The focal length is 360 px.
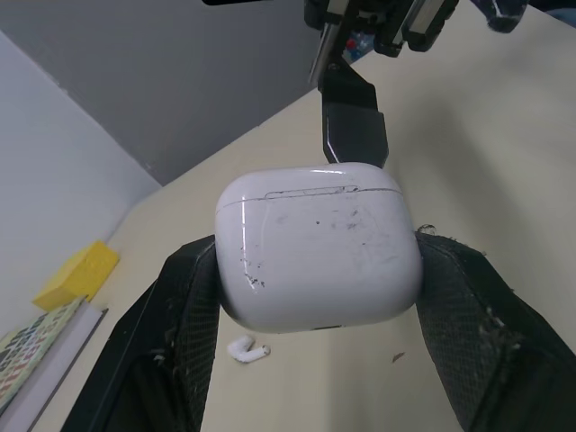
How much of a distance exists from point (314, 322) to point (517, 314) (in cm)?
4.1

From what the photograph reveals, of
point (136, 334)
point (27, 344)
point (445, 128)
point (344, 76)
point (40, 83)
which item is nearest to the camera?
point (136, 334)

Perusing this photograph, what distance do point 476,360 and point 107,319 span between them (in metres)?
0.47

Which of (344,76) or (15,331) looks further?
(15,331)

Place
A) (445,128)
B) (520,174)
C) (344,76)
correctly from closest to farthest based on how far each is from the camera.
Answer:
(344,76)
(520,174)
(445,128)

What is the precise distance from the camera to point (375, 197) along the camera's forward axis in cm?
9.1

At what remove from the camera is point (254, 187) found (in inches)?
3.71

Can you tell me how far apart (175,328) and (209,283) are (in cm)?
2.1

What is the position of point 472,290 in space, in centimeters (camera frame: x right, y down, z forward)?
(3.5, 1.4, 6.6)

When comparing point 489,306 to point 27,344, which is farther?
point 27,344

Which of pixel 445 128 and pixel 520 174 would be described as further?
pixel 445 128

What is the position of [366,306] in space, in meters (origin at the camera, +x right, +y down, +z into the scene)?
(0.018, 0.021, 0.082)

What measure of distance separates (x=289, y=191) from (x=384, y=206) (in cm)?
2.5

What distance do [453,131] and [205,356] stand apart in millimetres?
259

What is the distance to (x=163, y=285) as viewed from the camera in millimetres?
72

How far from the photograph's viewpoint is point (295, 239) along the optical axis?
83mm

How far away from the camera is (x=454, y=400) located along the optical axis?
0.239 feet

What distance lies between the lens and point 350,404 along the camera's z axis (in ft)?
0.55

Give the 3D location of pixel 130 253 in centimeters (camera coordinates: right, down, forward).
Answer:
(-26.4, 6.2, 58.8)

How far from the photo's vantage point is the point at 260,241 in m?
0.08

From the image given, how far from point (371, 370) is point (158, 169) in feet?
2.70

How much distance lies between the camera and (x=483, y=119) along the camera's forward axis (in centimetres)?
25.9

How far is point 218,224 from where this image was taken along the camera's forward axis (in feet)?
0.30
